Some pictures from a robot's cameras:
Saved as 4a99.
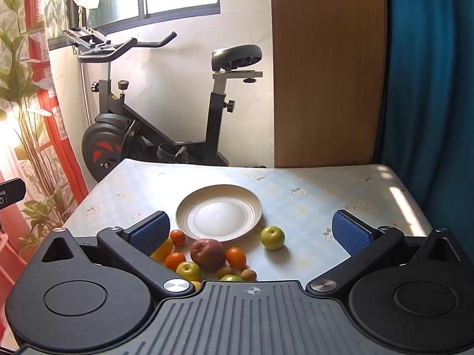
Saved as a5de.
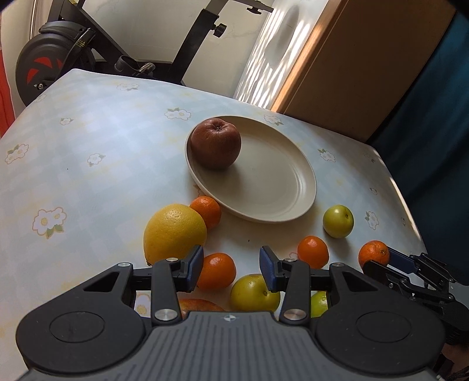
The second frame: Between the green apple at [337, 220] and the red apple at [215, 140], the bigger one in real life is the red apple.
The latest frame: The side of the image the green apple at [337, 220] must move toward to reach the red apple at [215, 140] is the left.
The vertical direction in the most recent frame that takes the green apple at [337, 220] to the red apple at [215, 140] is up.
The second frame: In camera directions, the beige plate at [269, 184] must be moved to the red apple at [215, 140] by 2.9 inches left, 1.9 inches up and 2.4 inches back.
